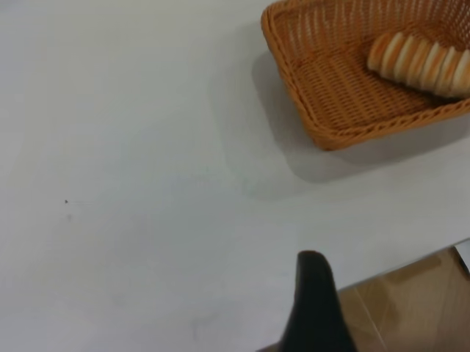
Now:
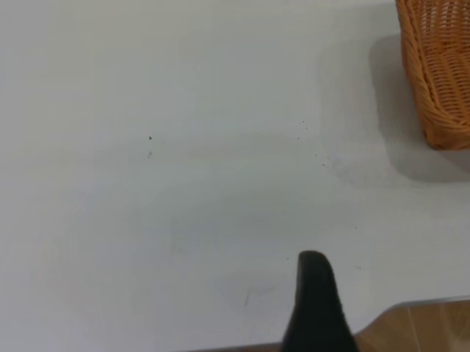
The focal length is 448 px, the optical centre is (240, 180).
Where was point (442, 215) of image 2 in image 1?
[342, 209]
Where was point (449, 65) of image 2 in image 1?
[322, 71]
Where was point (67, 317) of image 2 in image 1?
out of view
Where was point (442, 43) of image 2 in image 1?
[312, 52]
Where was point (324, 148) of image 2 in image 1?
[231, 171]
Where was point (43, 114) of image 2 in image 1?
out of view
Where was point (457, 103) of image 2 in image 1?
[335, 105]
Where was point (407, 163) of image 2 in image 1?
[305, 169]
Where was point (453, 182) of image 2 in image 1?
[345, 177]
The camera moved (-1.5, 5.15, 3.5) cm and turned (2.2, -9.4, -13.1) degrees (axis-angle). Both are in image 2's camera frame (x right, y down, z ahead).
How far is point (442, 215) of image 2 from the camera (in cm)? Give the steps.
Match in image 1: (342, 209)
Lens distortion: small
With the camera's turn undone = (342, 209) rotated by (-2.2, 9.4, 13.1) degrees = (411, 261)
Shift in y = 261 - 215 = 46 px
Pixels from centre = 261 - 180 = 81 px
Depth = (focal length · move down - pixels from centre · move ahead) / shift = (448 · 5.15 - 81 · 3.5) / 46 = (2307.2 - 283.5) / 46 = 2023.7 / 46 = 44.0 cm
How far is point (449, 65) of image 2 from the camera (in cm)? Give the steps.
Match in image 1: (322, 71)
Lens distortion: small
With the camera's turn undone = (322, 71) rotated by (-2.2, 9.4, 13.1) degrees = (421, 115)
Shift in y = 115 - 65 = 50 px
Pixels from centre = 115 - 180 = -65 px
Depth = (focal length · move down - pixels from centre · move ahead) / shift = (448 · 5.15 - (-65) · 3.5) / 50 = (2307.2 - (-227.5)) / 50 = 2534.7 / 50 = 50.7 cm
